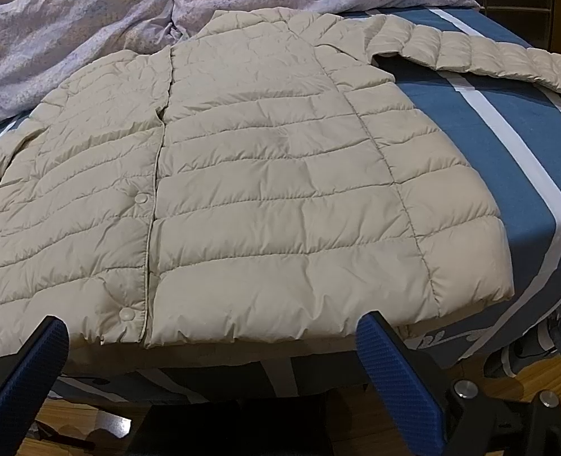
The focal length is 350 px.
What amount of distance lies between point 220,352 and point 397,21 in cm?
49.3

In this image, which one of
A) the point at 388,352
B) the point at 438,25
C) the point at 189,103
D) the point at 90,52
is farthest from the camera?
the point at 90,52

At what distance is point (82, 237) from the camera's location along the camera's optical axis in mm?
246

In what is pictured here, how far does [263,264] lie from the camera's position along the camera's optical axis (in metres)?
0.217

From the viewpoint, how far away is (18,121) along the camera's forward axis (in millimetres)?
568

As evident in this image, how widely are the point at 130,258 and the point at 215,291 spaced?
7.0 centimetres

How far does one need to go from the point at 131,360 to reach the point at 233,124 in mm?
224

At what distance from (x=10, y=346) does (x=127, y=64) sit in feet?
1.602

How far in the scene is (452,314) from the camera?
0.628 ft

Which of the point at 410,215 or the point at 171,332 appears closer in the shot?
the point at 171,332

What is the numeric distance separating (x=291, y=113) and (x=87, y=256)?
0.219 meters

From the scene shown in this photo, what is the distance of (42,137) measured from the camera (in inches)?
16.36

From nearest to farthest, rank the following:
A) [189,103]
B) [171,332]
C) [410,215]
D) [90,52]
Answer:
[171,332] → [410,215] → [189,103] → [90,52]

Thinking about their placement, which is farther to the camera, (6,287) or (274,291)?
(6,287)

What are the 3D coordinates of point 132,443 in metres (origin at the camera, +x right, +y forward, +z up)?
(-0.193, 0.388, -0.311)

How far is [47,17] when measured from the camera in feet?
1.595

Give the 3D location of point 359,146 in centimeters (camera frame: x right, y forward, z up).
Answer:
(6.6, 27.3, 6.5)

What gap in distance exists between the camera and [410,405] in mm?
77

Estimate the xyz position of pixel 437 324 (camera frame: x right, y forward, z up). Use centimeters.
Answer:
(10.0, 19.6, -5.9)

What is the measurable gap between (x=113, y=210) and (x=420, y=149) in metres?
0.251

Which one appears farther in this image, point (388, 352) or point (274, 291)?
point (274, 291)

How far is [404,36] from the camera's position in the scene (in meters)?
0.393

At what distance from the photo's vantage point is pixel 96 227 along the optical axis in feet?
0.814
